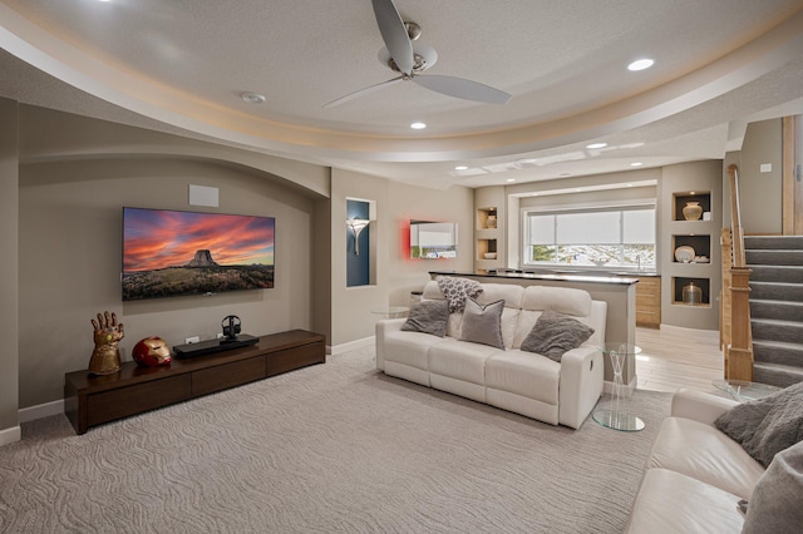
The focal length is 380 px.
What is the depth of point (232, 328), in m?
4.180
